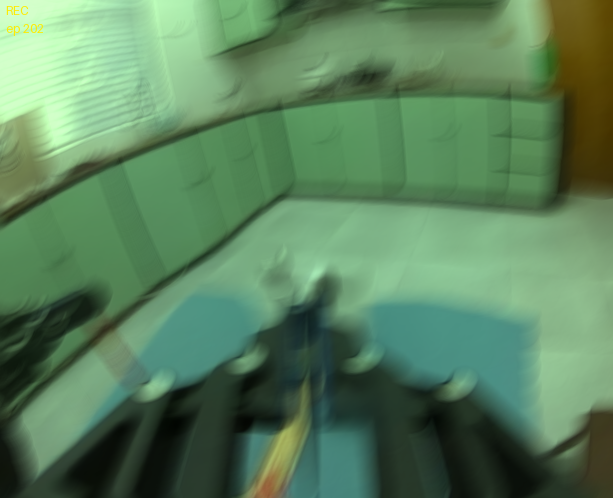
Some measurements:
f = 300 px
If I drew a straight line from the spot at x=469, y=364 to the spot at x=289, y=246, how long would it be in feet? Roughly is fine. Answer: roughly 5 feet
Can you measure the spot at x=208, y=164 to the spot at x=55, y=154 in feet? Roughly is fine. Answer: Around 3 feet, point to point.
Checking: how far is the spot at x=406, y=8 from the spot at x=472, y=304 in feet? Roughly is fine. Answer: Roughly 6 feet in a straight line.
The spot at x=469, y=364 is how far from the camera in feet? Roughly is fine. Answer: That's 1 foot.
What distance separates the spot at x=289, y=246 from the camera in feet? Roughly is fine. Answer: The spot at x=289, y=246 sits about 6 feet away.
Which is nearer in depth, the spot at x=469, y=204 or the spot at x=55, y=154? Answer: Going with the spot at x=55, y=154.
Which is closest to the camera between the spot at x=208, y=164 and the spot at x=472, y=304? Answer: Should be the spot at x=472, y=304.
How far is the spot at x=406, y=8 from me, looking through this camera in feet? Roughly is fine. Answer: Close to 5 feet.
